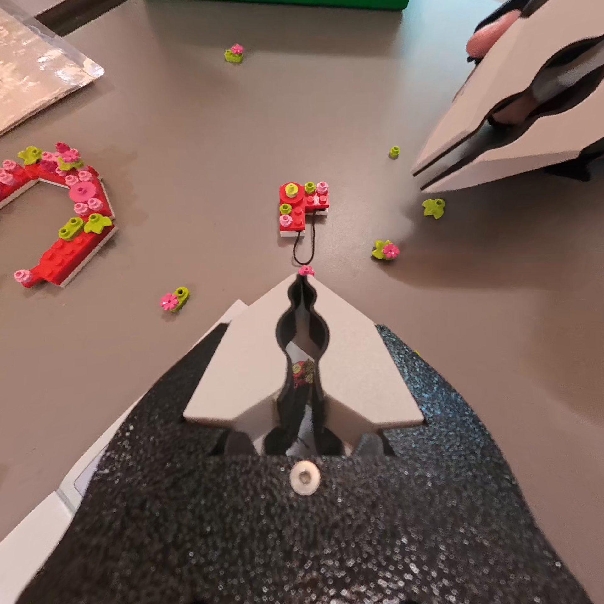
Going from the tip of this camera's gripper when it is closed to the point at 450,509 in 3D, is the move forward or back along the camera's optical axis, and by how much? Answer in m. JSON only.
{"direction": "back", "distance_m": 0.107}

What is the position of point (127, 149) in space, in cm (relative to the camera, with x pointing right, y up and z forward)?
(-13.1, 11.4, 19.0)

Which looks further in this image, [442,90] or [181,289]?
[442,90]

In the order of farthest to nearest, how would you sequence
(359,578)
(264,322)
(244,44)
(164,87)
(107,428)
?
(244,44) → (164,87) → (107,428) → (264,322) → (359,578)

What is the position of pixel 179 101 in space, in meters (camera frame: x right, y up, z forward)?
(-0.100, 0.164, 0.207)

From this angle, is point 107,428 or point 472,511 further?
point 107,428

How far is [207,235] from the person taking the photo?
167 mm

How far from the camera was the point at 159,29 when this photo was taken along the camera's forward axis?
23.7 centimetres

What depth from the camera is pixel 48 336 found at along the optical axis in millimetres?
144

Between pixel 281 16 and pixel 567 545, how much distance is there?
0.435 metres

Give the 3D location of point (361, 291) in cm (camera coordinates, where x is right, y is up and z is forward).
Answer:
(3.7, 0.7, 15.7)

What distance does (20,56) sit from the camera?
0.707 feet

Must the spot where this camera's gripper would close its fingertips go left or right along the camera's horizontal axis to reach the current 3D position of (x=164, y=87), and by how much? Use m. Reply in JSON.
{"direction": "left", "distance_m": 0.115}

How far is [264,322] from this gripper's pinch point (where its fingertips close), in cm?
6.2

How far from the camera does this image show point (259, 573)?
0.039 metres

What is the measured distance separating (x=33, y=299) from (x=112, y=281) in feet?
0.148

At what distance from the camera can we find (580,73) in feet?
0.425

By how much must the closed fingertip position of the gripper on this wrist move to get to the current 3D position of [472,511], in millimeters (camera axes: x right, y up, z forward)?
(30, -53, -107)

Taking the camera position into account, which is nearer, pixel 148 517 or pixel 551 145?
pixel 148 517

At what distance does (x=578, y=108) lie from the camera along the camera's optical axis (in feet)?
0.357

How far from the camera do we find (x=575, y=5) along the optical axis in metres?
0.100

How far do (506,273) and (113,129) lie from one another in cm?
30.2

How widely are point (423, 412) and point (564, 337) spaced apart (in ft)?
0.486

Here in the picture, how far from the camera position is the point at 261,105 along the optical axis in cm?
20.7

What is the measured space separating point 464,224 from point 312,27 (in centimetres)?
24.3

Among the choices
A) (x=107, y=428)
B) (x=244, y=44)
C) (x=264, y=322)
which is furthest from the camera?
(x=244, y=44)

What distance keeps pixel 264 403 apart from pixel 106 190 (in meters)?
0.198
